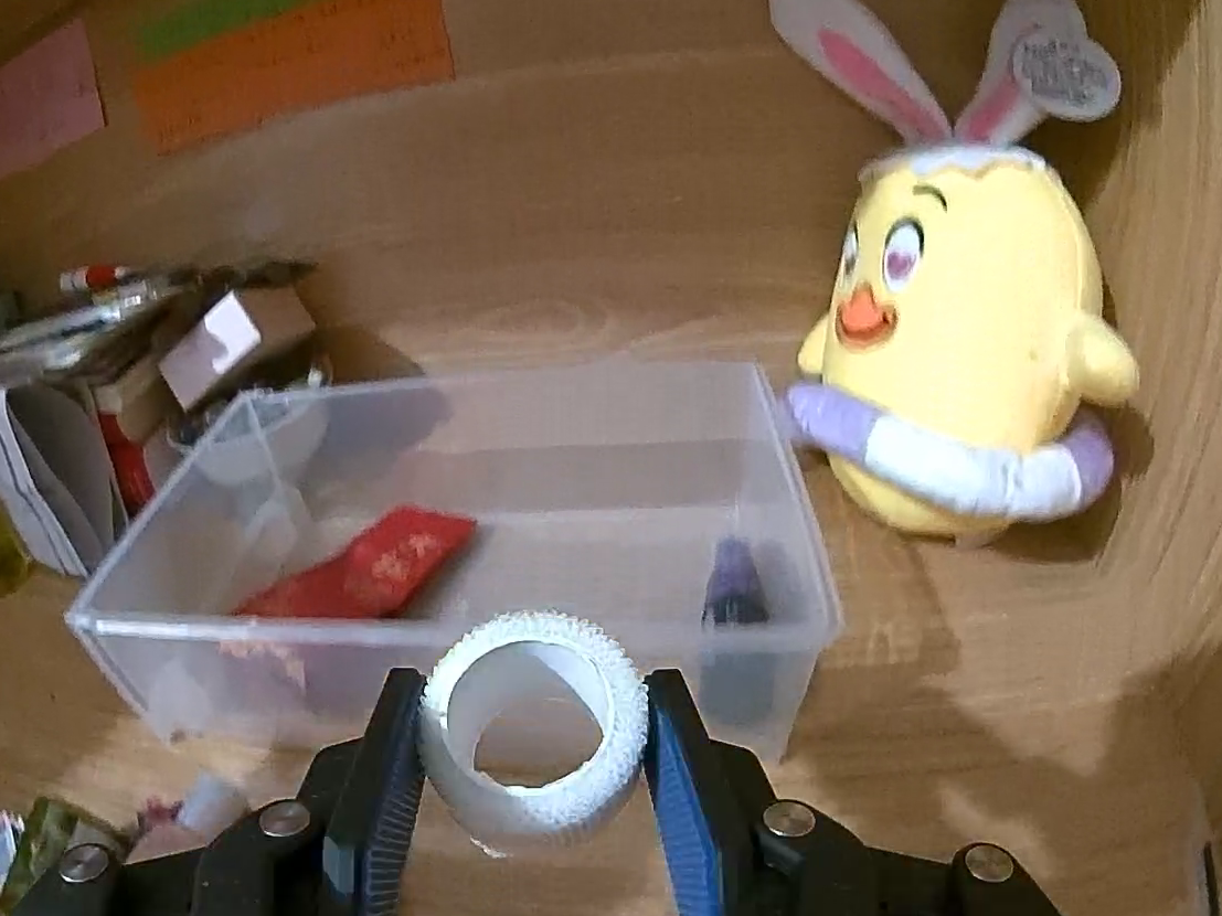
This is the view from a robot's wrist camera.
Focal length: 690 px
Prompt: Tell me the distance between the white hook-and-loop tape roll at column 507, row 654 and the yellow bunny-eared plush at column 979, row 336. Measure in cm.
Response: 21.4 cm.

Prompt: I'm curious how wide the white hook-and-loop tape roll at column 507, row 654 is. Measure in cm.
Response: 3.8 cm.

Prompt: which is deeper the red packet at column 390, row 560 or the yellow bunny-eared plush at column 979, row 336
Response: The red packet.

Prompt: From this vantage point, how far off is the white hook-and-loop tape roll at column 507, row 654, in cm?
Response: 11.8 cm.

